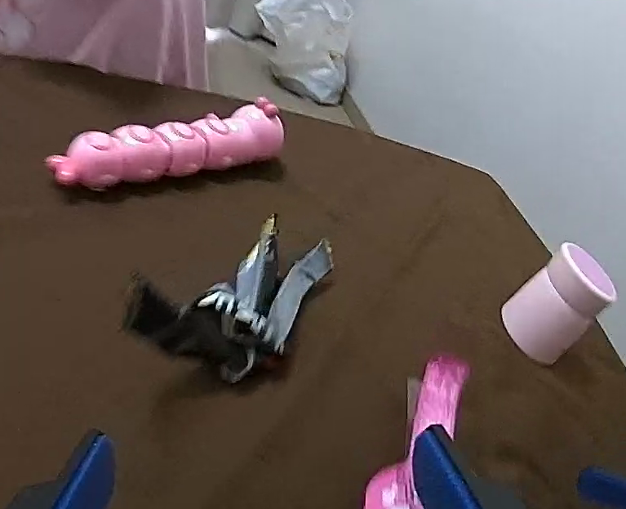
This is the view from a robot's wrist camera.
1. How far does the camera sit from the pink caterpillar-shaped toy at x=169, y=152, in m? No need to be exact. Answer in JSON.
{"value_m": 0.25}
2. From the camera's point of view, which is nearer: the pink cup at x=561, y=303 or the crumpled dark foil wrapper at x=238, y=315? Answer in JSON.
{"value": "crumpled dark foil wrapper"}
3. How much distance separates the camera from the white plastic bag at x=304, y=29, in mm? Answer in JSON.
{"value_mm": 1593}
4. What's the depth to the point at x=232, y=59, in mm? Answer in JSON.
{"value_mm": 1815}
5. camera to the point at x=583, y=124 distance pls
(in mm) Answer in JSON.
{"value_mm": 829}
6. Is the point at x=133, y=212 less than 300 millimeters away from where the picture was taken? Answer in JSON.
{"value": true}
